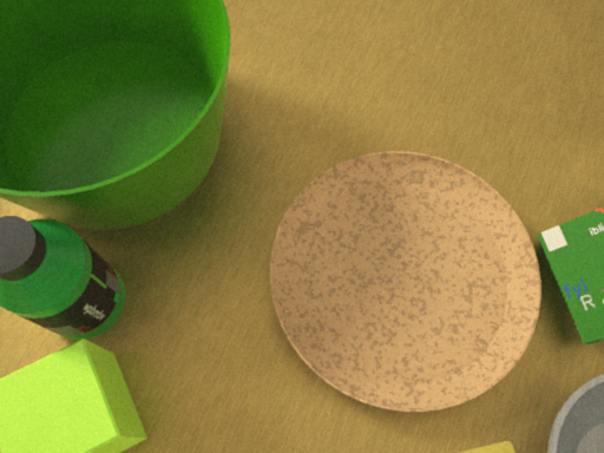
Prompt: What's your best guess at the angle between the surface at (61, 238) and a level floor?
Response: 57°.

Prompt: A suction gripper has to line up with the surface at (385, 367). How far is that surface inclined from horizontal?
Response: 0°.

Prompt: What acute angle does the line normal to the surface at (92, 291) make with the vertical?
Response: 90°.

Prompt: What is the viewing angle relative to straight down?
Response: 21°.

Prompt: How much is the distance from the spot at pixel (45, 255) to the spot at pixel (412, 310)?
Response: 22.4 centimeters.

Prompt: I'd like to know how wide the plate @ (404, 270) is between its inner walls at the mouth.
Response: 17.3 centimeters.

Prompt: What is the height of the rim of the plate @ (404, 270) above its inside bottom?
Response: 1.3 centimeters.

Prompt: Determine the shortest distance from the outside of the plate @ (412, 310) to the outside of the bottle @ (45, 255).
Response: 9.8 centimeters.

